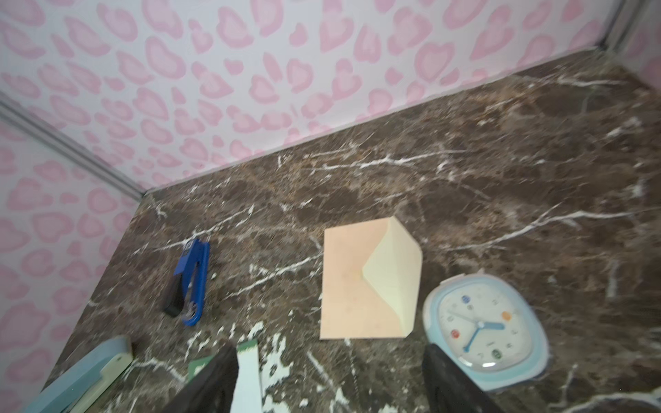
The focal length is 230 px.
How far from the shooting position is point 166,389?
360mm

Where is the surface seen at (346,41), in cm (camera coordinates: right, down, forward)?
(3.3, -29.0, 43.2)

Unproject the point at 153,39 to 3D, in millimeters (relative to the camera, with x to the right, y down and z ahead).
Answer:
(-328, -295, 433)

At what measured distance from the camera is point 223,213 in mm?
531

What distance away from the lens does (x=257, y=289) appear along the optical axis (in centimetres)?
39.4

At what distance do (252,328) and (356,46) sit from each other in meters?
0.50

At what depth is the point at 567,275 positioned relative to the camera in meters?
0.26

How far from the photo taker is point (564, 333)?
23.5 cm

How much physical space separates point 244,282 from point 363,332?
0.741ft

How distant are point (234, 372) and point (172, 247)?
0.55 meters

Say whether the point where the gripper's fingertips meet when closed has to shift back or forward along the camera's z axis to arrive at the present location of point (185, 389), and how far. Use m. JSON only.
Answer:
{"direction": "back", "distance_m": 0.026}

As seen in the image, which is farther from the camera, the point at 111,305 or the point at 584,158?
the point at 111,305

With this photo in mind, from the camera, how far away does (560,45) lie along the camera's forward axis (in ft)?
1.41

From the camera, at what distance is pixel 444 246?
321 mm

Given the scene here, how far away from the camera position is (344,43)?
0.43 meters

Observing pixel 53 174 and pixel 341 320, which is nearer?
pixel 341 320

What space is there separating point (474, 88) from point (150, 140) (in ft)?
2.53

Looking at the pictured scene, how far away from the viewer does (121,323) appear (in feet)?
1.53

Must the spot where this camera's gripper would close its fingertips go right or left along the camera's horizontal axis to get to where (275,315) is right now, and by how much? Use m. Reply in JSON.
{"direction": "left", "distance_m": 0.081}

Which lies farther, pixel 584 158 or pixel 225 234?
pixel 225 234

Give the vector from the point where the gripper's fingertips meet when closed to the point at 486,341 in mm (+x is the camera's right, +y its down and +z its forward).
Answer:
(158, 75, 136)

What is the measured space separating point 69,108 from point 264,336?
67.5 centimetres

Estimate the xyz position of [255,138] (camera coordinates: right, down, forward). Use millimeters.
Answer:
(-190, -165, 600)

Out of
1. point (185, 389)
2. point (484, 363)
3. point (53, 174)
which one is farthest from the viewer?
point (53, 174)

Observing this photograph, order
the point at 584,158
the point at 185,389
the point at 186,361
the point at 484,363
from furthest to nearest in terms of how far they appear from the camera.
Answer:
the point at 186,361, the point at 584,158, the point at 484,363, the point at 185,389

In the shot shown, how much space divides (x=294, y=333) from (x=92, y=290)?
0.64m

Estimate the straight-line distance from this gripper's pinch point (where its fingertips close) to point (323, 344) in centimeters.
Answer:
25.2
